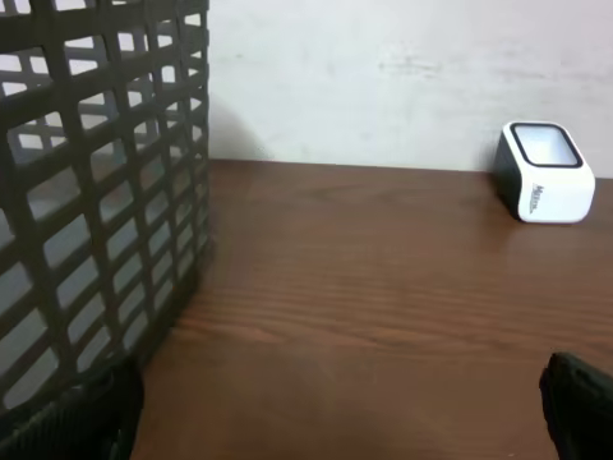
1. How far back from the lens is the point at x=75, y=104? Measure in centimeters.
17.6
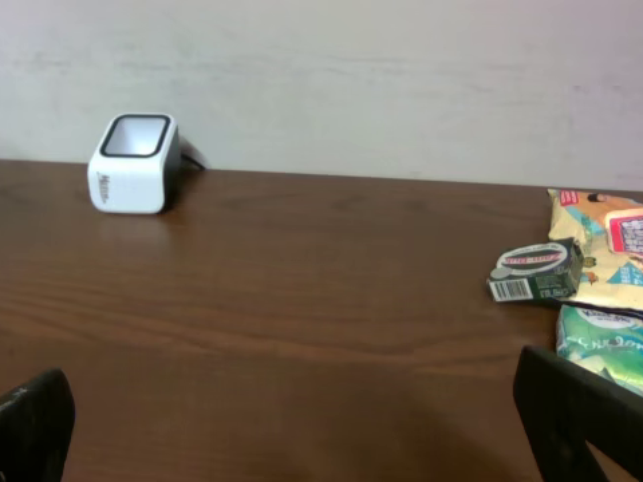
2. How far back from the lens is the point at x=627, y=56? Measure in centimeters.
51.4
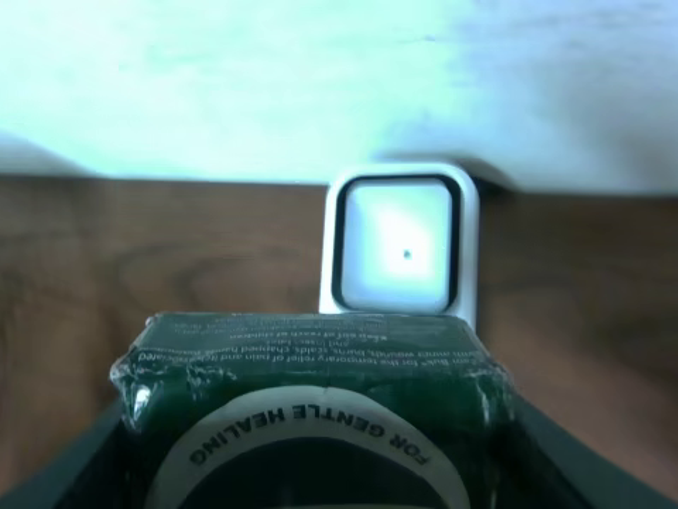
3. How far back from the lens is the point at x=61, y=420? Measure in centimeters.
36.0
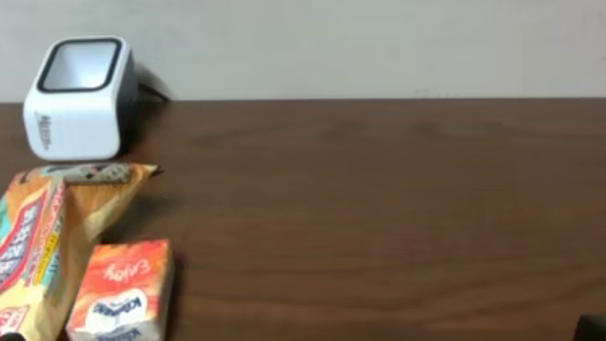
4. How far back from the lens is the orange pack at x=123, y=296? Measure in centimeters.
30.1
